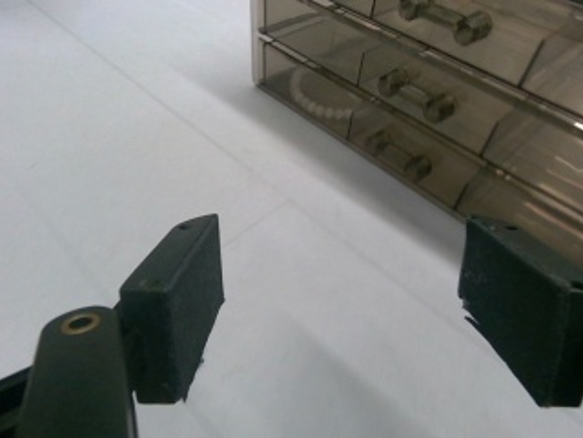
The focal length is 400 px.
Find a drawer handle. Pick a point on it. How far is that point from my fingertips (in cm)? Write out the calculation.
Where the fingertips would meet: pixel (336, 241), depth ≈ 11.2 cm
Drawer handle: pixel (438, 104), depth ≈ 16.7 cm
Forward = object depth - fingertip depth = 16.7 - 11.2 = 5.5 cm
Right of the fingertips ≈ 4.7 cm
Down from the fingertips ≈ -5.4 cm
Straight-line distance = √(forward² + right² + down²) = √(5.5² + 4.7² + (-5.4)²) = 9.0 cm
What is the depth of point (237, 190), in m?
0.202
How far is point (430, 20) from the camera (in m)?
0.156
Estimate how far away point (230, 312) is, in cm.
15.9
